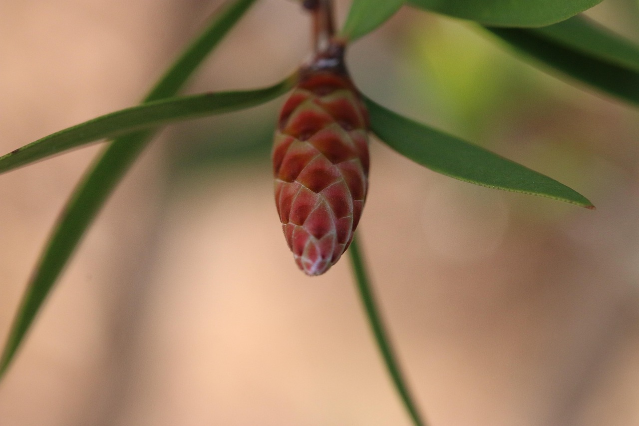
<question>In this picture, how far from the camera is the green leaf at 464,159 in metres? Digits only.</question>
<answer>0.082</answer>
